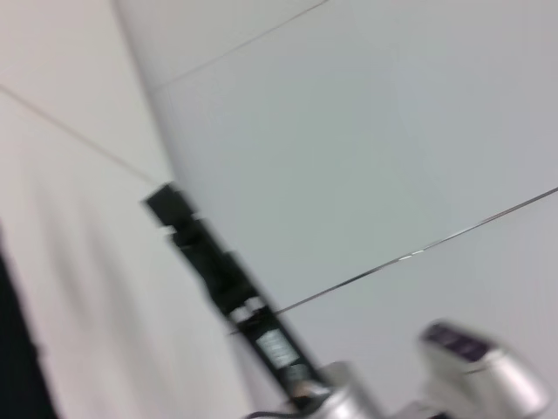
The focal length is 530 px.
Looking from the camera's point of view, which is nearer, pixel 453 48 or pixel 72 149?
pixel 72 149

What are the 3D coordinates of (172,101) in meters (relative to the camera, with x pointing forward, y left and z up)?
(0.738, 0.139, 0.154)

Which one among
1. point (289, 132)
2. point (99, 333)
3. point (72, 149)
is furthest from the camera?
point (289, 132)

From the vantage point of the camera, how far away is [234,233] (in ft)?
2.260

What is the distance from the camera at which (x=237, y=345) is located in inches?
23.70

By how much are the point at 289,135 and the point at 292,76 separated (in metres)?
0.079

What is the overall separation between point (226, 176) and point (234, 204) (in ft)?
0.130

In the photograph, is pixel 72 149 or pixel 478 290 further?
pixel 478 290

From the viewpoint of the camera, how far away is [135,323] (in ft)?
1.316

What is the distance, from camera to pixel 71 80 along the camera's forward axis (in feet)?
1.591

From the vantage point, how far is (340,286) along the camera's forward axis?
25.37 inches

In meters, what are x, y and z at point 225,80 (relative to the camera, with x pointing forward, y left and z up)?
(0.721, 0.064, 0.179)

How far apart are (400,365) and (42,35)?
50.3cm

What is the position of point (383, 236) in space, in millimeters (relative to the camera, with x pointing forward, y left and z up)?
(640, -133, -28)

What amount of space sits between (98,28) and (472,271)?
0.514 metres

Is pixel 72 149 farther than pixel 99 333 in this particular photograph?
Yes

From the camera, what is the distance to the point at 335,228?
65.6 centimetres

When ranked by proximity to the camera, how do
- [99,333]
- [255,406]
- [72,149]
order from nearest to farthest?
1. [99,333]
2. [72,149]
3. [255,406]

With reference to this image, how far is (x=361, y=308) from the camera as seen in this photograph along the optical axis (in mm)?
635

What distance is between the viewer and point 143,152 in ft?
1.915

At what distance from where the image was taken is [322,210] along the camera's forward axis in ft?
2.176

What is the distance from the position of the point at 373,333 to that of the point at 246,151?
0.281 m

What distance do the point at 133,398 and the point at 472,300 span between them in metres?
0.407
